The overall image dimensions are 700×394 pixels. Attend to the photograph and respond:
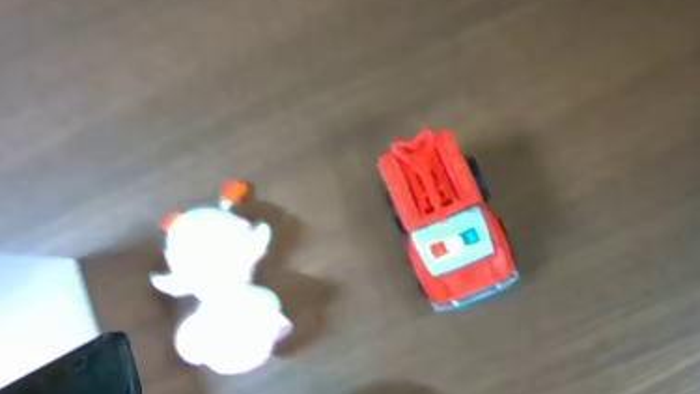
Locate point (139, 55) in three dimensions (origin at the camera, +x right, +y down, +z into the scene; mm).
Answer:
(-157, -108, 477)

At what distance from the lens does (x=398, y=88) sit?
424 mm

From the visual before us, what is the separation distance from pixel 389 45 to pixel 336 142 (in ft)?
0.261

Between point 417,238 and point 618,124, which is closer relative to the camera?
point 417,238

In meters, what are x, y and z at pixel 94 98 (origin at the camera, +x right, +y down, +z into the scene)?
(-0.189, -0.075, 0.480)

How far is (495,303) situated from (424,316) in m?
0.046

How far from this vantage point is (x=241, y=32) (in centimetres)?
46.0

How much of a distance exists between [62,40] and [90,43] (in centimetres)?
2.4

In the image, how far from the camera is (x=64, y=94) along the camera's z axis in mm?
487

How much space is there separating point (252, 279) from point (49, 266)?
0.131 meters

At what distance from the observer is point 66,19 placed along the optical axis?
498 millimetres

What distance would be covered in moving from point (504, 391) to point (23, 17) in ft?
1.504

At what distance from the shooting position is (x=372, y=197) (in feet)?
1.367

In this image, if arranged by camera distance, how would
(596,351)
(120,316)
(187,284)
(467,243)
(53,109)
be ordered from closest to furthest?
1. (467,243)
2. (596,351)
3. (187,284)
4. (120,316)
5. (53,109)

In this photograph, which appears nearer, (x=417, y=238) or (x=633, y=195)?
(x=417, y=238)

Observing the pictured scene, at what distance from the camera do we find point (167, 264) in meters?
0.445

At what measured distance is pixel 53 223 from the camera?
1.545 ft

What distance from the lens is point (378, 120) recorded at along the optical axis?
424mm

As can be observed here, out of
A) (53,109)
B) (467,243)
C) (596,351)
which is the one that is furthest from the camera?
(53,109)

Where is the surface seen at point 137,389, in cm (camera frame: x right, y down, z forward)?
(-3.3, 3.0, 10.5)

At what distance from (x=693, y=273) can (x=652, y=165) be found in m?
0.073

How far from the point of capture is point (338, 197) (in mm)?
422

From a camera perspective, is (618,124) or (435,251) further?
(618,124)
